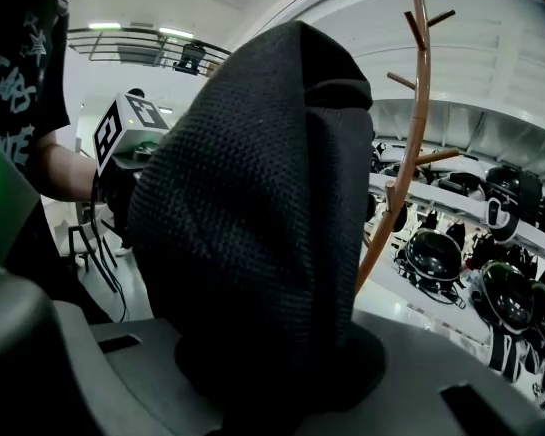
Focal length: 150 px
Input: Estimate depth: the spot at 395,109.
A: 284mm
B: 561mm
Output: B
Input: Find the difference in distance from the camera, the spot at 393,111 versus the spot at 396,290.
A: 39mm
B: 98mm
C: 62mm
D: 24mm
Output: B
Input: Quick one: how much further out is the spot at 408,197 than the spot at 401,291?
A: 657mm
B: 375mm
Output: B
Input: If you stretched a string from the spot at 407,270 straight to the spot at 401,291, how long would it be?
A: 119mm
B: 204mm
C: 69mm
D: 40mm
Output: A
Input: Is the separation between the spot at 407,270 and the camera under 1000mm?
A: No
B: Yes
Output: B
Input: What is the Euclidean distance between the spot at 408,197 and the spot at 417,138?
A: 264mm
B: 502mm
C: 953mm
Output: C
